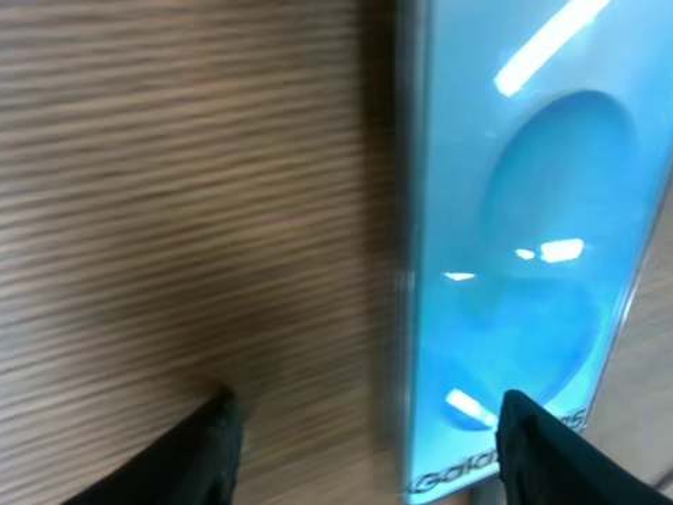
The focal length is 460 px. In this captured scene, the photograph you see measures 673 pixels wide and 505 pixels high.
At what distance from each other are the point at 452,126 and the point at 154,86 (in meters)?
0.046

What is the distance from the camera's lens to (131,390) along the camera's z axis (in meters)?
0.089

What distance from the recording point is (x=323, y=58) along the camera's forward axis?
0.238 ft

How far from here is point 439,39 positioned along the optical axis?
0.220 ft

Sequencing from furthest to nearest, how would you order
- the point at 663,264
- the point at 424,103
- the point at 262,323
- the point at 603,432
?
the point at 603,432 → the point at 663,264 → the point at 262,323 → the point at 424,103

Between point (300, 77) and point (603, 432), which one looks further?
point (603, 432)

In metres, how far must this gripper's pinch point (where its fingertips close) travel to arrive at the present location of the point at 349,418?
0.023

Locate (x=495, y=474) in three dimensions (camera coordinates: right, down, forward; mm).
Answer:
(51, 72, 142)

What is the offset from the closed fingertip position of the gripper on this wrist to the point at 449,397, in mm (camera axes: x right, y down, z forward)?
(22, 3, 18)

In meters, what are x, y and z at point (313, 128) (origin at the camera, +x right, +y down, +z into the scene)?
(-0.004, -0.021, 0.077)

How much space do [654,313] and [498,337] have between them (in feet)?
0.274

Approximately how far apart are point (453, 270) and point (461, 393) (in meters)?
0.040

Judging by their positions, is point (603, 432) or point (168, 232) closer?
point (168, 232)

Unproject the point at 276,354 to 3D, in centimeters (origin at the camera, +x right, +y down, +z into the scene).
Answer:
(-1.2, 2.1, 9.7)

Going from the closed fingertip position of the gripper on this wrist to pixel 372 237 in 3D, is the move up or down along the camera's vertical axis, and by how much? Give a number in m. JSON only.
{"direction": "up", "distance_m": 0.037}

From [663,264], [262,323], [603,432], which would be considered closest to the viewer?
[262,323]

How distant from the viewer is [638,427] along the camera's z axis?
0.634 feet

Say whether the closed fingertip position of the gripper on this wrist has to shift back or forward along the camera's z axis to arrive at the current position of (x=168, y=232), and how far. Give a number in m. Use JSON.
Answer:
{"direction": "back", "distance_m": 0.018}

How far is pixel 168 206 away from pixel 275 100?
0.079 feet

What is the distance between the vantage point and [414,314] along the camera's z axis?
96mm

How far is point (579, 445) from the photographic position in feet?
0.218

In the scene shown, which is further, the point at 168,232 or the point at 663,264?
the point at 663,264

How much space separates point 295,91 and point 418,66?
20mm

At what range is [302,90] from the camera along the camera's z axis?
0.074m

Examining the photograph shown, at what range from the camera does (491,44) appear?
0.070 m

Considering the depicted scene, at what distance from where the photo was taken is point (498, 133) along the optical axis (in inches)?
3.09
